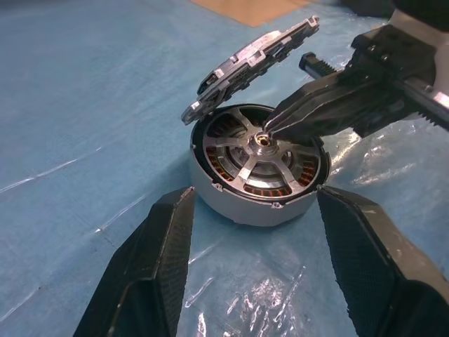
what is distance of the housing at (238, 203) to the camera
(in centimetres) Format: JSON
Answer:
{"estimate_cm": 15.8}
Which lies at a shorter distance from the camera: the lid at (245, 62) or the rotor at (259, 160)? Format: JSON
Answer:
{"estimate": "lid"}
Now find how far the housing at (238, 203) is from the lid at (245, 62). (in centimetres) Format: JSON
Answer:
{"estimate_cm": 7.6}
